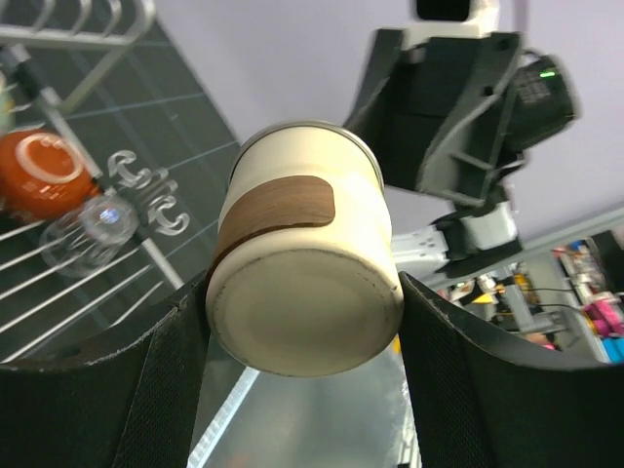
### Find the distance between point (45,109) and the camera. I need it in inches.
15 inches

### Please report the distance between the lens and point (474,72). I need it in inches.
9 inches

### Point (483,53) from point (45,109), distance? I need it in inches.
16 inches

### How far does the camera sit from point (344,392)? I need it in inches.
28 inches

### What distance separates point (483,53) from the camera? I need it in inches.
9 inches

### how far away is point (344,392) from point (474,72)
I need it in inches.
25 inches

### From where the camera sits, does point (548,261) lie nearer than point (532,435)? Reply YES or NO.
NO

### Find the real distance, not the image one, between point (234,315) and point (548,261). I need it in inches.
35 inches

